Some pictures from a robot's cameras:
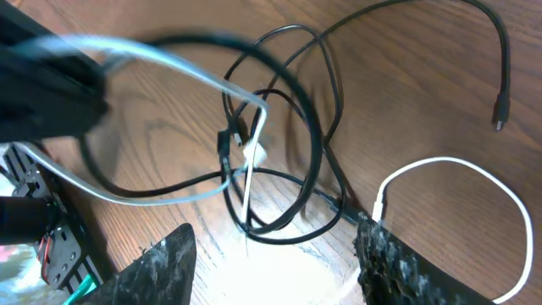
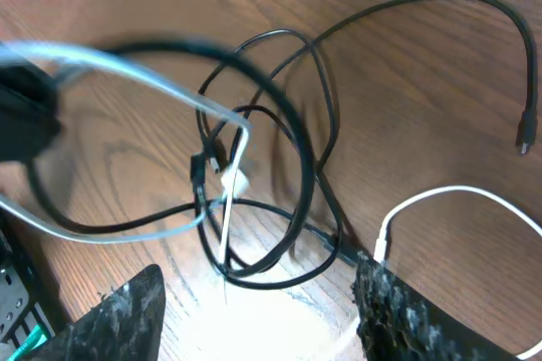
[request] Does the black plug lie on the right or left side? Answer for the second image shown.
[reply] right
